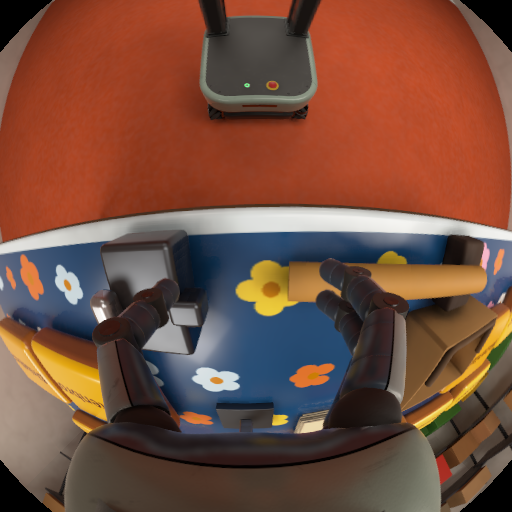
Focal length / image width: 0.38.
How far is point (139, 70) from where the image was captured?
65.4 cm

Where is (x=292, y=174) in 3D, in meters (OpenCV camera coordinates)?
(0.184, -0.411, 0.925)

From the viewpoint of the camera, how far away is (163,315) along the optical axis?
0.101m

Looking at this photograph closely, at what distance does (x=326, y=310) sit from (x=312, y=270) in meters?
0.079

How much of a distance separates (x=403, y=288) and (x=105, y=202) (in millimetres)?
1362

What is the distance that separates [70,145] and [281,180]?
1.463m

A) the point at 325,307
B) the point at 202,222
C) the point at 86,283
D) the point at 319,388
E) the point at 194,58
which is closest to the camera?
the point at 325,307

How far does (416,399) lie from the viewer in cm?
23.4

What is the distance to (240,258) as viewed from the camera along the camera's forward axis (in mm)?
226

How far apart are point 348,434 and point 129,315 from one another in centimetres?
9.6

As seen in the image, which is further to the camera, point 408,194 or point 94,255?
point 408,194

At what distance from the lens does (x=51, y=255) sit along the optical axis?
0.215 metres

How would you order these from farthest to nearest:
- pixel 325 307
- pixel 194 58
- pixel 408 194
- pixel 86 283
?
pixel 408 194, pixel 194 58, pixel 86 283, pixel 325 307

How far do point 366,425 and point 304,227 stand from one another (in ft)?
0.671

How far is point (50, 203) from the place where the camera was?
2.881 feet

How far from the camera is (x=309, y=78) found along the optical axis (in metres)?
0.545

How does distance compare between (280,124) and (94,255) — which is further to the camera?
(280,124)

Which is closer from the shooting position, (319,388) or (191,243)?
(191,243)

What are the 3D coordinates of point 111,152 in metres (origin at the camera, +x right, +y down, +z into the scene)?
(-0.851, -0.609, 0.827)

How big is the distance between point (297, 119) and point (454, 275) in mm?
984

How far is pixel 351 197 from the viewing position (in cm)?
96.5

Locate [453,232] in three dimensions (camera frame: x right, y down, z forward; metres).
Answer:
(0.349, -0.042, 0.221)

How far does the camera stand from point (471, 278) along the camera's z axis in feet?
0.503
